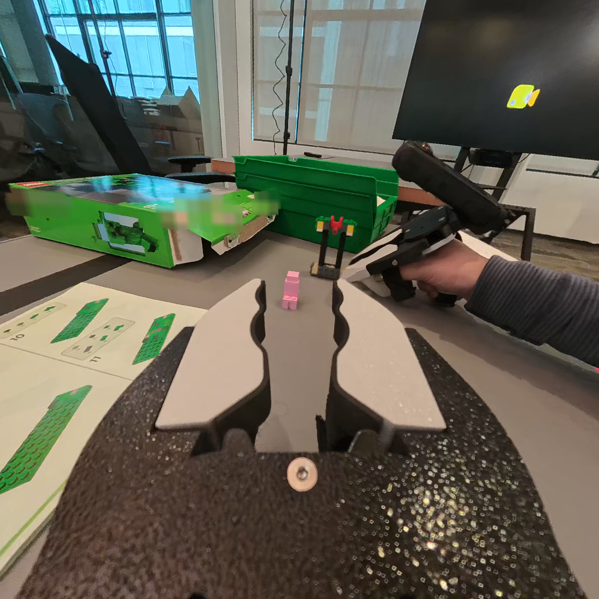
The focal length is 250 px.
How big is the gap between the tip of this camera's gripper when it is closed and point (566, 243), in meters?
4.551

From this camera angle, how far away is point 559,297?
22.3cm

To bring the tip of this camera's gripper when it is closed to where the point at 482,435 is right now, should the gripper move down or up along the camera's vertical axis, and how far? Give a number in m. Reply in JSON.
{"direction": "down", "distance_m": 0.042}

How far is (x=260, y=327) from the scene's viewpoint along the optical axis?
10.3 centimetres

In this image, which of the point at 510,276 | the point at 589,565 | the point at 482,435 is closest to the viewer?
the point at 482,435

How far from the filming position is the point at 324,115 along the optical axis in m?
3.509

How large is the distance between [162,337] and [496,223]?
0.342 meters

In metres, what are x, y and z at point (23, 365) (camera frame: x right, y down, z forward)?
(-0.213, 0.051, 0.194)

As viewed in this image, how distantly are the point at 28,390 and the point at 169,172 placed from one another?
12.181ft

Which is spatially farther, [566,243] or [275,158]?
[566,243]

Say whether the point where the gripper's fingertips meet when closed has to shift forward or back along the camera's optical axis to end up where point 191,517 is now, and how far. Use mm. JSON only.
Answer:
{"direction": "back", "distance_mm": 100}

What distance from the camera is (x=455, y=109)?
2.034 meters

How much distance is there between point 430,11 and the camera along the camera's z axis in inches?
71.72

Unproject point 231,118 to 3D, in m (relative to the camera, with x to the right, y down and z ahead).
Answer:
(-0.991, -2.636, 3.652)

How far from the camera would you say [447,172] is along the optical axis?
23.9cm

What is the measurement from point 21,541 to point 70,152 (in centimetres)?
371.3

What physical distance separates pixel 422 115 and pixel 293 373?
270.8cm

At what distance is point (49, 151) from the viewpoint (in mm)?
2434

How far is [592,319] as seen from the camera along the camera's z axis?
21.0 centimetres

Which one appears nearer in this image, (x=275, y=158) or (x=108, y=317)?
(x=108, y=317)

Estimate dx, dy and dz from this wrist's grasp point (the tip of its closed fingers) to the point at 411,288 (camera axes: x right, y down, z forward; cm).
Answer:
(14.0, -0.5, 17.1)

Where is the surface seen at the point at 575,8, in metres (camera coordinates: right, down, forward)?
(1.769, -1.860, 1.609)

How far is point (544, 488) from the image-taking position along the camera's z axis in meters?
0.155

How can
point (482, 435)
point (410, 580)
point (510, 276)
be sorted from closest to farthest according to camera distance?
point (410, 580) < point (482, 435) < point (510, 276)

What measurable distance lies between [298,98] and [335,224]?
163.75 inches

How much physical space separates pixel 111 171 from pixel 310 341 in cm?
327.6

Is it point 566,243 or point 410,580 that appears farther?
point 566,243
